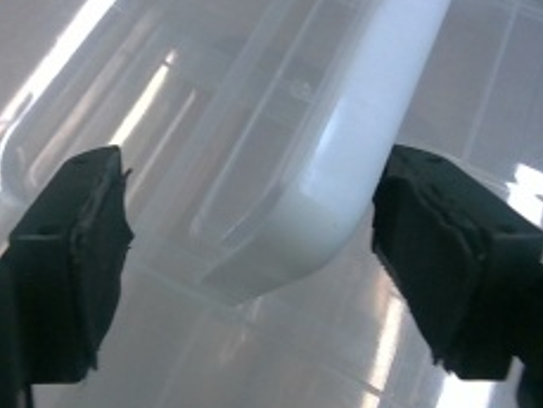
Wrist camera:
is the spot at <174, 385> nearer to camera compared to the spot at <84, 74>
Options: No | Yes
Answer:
Yes
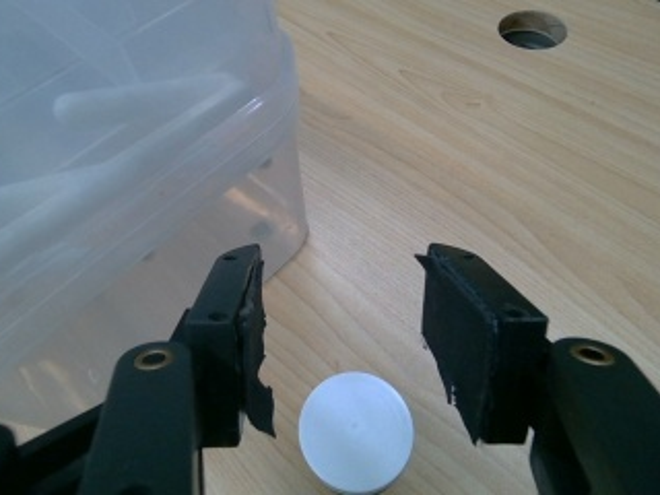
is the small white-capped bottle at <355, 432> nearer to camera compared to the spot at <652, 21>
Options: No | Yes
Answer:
Yes
